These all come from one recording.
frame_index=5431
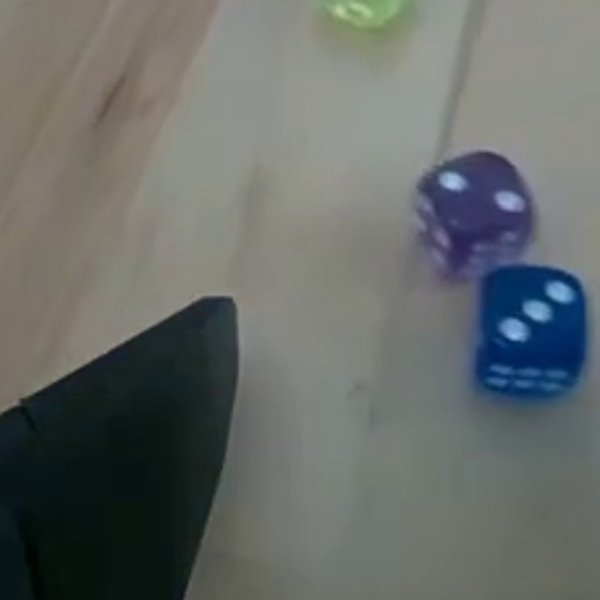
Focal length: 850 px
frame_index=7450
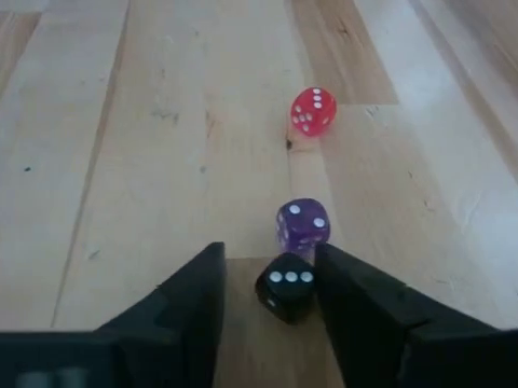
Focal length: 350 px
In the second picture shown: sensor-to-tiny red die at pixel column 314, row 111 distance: 5.4in
